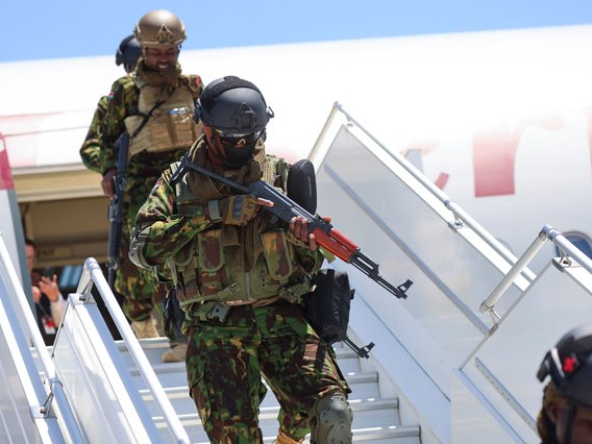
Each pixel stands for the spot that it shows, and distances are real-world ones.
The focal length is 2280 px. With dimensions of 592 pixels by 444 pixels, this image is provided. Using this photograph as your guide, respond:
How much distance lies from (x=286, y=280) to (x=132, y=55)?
5673 millimetres

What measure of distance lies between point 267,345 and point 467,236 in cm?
322

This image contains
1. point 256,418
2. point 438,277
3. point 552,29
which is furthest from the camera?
point 552,29

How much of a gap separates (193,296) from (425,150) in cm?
1108

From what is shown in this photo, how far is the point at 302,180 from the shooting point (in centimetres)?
934

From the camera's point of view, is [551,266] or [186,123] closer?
[551,266]

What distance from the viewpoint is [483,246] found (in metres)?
12.1

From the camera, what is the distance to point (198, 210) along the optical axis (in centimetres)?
924

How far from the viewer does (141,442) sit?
779cm

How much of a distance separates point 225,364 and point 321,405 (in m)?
0.42

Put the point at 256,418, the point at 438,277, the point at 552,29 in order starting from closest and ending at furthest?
the point at 256,418 → the point at 438,277 → the point at 552,29

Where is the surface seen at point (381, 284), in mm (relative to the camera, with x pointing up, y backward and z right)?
(-257, -9471, 356)

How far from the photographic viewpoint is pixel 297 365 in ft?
29.8

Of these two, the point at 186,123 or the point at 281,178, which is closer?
the point at 281,178

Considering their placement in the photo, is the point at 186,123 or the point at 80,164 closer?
the point at 186,123

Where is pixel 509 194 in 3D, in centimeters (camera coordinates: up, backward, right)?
(24, -2015, 188)

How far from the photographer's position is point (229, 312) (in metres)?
9.28

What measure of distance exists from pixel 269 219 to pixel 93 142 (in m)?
4.93

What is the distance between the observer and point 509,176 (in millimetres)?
20168

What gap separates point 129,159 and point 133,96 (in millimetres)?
389

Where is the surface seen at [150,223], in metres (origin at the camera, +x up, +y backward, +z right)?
(-0.01, -9.25, -0.59)

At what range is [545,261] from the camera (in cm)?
2076

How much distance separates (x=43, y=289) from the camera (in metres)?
23.2
